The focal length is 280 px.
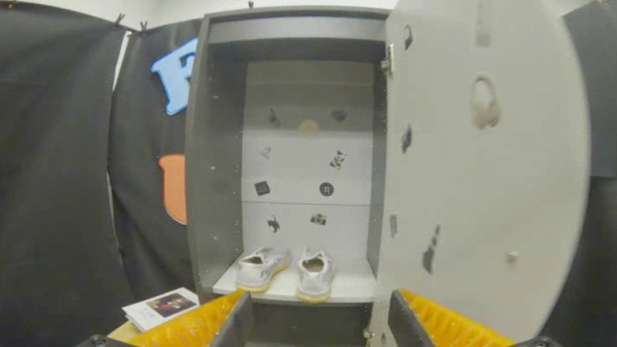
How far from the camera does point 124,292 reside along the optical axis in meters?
0.98

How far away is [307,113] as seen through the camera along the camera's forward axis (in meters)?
0.73

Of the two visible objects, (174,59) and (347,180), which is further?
(174,59)

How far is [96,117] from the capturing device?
0.91m

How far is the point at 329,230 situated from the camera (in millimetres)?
733

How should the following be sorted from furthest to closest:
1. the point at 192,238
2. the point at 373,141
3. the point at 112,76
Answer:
1. the point at 112,76
2. the point at 373,141
3. the point at 192,238

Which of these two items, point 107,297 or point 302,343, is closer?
point 302,343

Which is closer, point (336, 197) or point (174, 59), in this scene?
point (336, 197)

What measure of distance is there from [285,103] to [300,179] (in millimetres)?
237

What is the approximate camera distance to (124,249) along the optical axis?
1.00 m

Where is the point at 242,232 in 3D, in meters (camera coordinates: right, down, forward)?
(-0.181, 0.181, 0.730)

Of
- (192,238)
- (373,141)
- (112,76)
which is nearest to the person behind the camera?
(192,238)

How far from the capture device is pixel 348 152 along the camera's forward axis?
0.73 meters

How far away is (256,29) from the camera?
486 millimetres

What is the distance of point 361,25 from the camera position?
46.9 centimetres

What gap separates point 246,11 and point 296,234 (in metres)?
0.64

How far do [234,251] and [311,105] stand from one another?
1.576 ft

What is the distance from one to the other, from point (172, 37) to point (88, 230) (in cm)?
101.9

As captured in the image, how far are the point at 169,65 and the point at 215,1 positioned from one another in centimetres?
45.3

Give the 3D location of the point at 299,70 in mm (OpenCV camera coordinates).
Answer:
(-27, -329, 732)

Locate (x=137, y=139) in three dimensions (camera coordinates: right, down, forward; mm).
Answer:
(-713, -171, 997)

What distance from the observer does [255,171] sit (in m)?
0.74

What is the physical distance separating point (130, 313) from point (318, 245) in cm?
63.5
